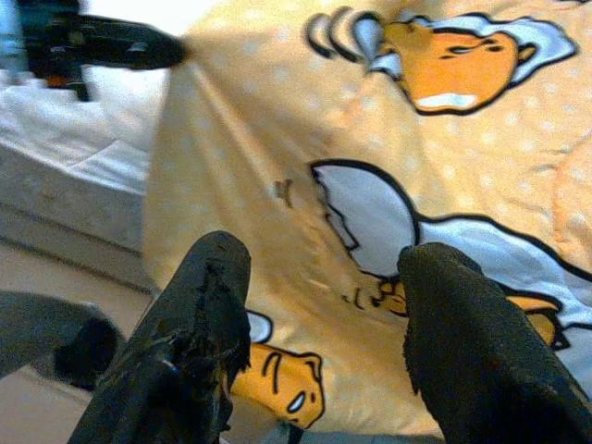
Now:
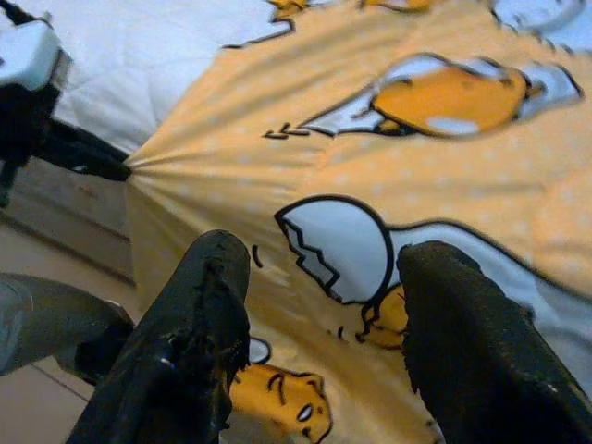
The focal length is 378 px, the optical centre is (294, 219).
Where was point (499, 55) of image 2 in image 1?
[487, 13]
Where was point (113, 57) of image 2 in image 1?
hidden
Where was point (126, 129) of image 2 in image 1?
[76, 124]
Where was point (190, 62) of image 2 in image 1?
hidden
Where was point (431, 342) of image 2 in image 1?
on the gripper
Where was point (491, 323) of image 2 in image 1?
on the gripper
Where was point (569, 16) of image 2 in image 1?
out of view
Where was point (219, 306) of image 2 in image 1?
on the gripper
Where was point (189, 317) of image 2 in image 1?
on the gripper
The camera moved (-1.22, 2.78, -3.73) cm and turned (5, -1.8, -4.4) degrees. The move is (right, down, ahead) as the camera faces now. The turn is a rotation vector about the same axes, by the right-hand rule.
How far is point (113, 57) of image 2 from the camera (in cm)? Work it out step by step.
Match in image 1: hidden, so can't triangulate
Depth ≈ 50.6 cm
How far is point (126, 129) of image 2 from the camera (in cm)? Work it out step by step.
Match in image 1: (76, 124)
Lens distortion: small
Corrected for the turn = (76, 124) rotated by (-5, 1.8, 4.4) degrees = (102, 144)
Shift in x = 102 - 126 = -24 px
Pixels from centre = 102 - 294 = -192 px
Depth = (focal length · move right - pixels from centre · move ahead) / shift = (378 · (-1.22) - (-192) · (-3.73)) / (-24) = (-461.16 - 716.16) / (-24) = -1177.32 / (-24) = 49.1 cm
